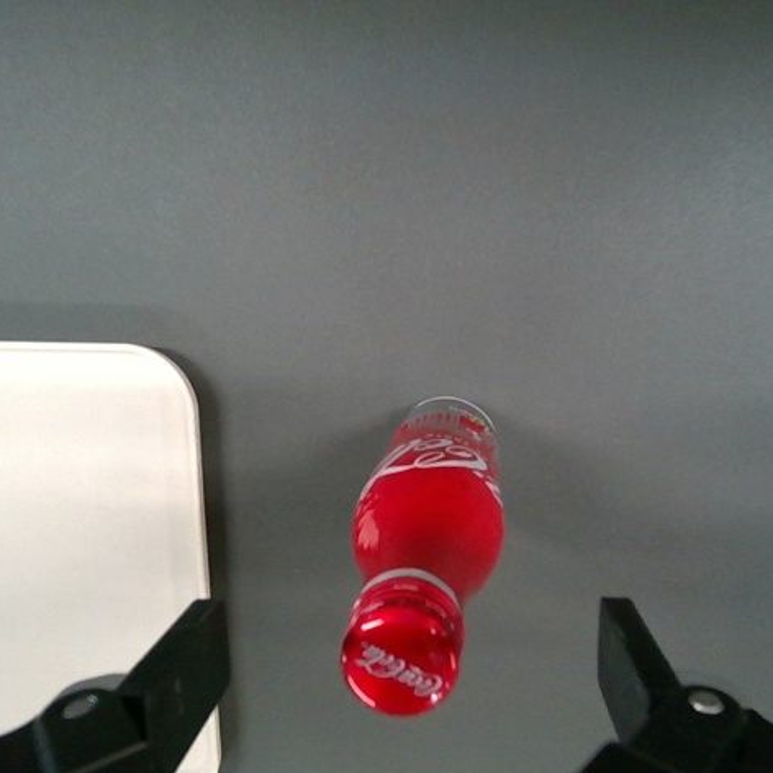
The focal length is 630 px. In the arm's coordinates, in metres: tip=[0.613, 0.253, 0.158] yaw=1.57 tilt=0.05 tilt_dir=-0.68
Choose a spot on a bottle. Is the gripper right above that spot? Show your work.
Bottle: at (424, 542)
Where the gripper would land: (406, 610)
Offset right in the picture ≈ 0.003 m
Offset up in the picture ≈ 0.006 m
Picture right, in the arm's axes = (cos(yaw), sin(yaw)) = (cos(1.57), sin(1.57)) = (0.001, 1.000)
Picture up, in the arm's axes = (-sin(yaw), cos(yaw)) = (-1.000, 0.001)
Move = offset right · picture right + offset up · picture up = 0.003 · (0.001, 1.000) + 0.006 · (-1.000, 0.001) = (-0.006, 0.003) m
Goal = tip + move = (0.613, 0.253) + (-0.006, 0.003) = (0.607, 0.256) m
Length of the move = √((-0.006)² + 0.003²) = 0.007 m
Lined up (within 0.02 m)? 0.007 < 0.02, so yes
